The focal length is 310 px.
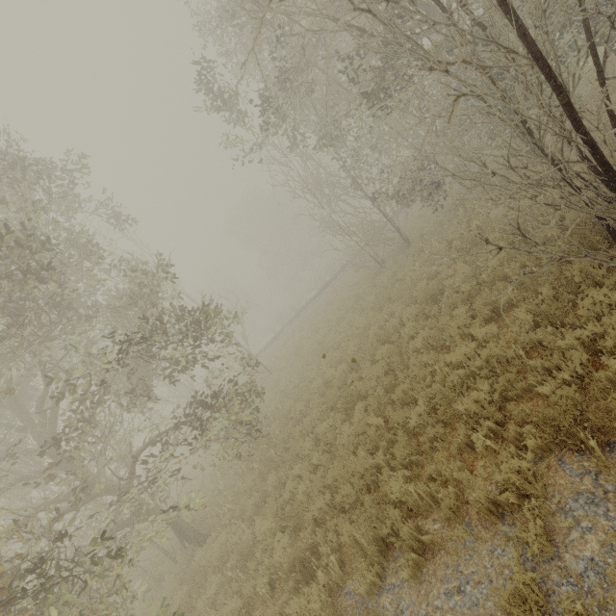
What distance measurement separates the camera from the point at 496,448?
4605mm

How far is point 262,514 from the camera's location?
8.30m

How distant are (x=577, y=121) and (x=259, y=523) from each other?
10098 millimetres

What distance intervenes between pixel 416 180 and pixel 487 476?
543 inches

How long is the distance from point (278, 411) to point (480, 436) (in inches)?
361

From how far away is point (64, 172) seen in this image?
8.14 metres

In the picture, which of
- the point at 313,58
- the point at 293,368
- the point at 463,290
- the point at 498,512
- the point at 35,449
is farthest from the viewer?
the point at 293,368

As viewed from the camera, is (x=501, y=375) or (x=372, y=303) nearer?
(x=501, y=375)

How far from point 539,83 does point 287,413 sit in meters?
11.9

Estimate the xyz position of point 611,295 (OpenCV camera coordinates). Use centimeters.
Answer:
(482, -21, 489)

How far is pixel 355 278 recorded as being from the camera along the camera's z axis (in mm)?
22969

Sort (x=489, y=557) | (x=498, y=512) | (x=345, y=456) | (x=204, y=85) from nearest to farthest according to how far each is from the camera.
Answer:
(x=489, y=557) < (x=498, y=512) < (x=345, y=456) < (x=204, y=85)

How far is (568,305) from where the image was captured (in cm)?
536

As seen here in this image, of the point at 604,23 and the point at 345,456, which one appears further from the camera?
the point at 345,456

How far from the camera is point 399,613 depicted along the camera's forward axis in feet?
13.3

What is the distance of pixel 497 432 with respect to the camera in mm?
5004

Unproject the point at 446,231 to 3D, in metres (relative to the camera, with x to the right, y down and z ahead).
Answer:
(6.54, -3.62, 14.58)

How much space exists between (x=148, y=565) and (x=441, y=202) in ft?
74.0

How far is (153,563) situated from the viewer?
11.8m

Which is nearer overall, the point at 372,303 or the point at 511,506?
the point at 511,506

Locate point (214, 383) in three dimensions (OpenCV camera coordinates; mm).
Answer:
(-3187, 2566, 10461)

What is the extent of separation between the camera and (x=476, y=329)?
21.2 ft
